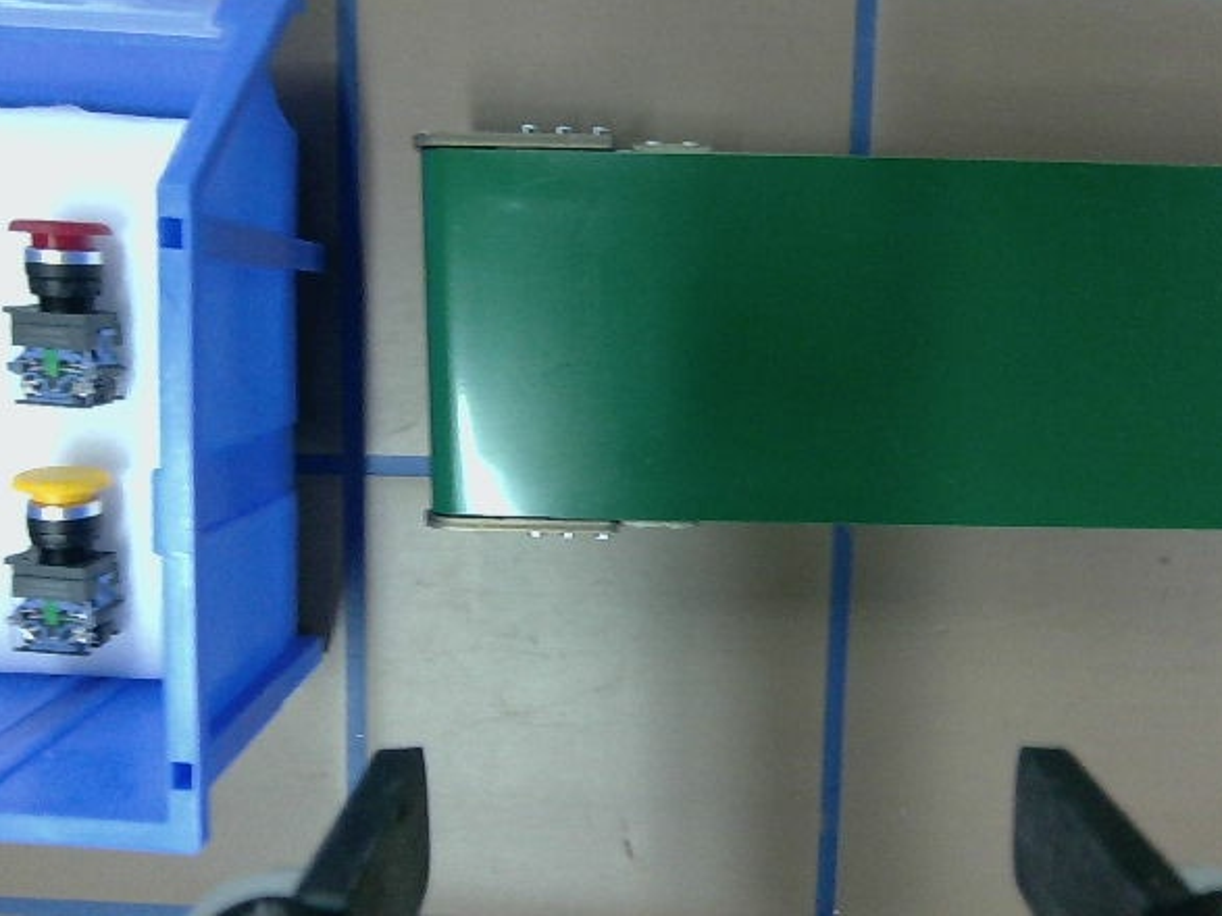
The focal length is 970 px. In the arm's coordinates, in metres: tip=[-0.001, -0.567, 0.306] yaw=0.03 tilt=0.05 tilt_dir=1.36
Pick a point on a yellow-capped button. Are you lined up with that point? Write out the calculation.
Yellow-capped button: pixel (55, 484)
Going straight down, the gripper lands at: (683, 521)
Error right in the image ~ -0.266 m
Error up in the image ~ 0.020 m
Image right, in the arm's axes = (cos(yaw), sin(yaw)) = (cos(0.03), sin(0.03)) = (1.000, 0.030)
Image up, in the arm's axes = (-sin(yaw), cos(yaw)) = (-0.030, 1.000)
Move = error right * image right + error up * image up = -0.266 * (1.000, 0.030) + 0.020 * (-0.030, 1.000) = (-0.267, 0.012) m
New position = tip + move = (-0.001, -0.567) + (-0.267, 0.012) = (-0.268, -0.555) m
Length of the move = sqrt((-0.267)**2 + 0.012**2) = 0.267 m
Lined up (within 0.02 m)? 0.267 >= 0.02, so no
